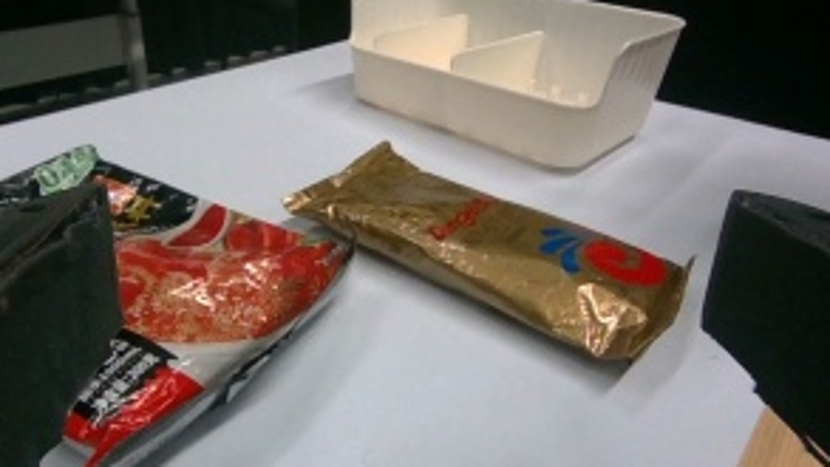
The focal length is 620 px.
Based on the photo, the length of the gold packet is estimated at eight inches.
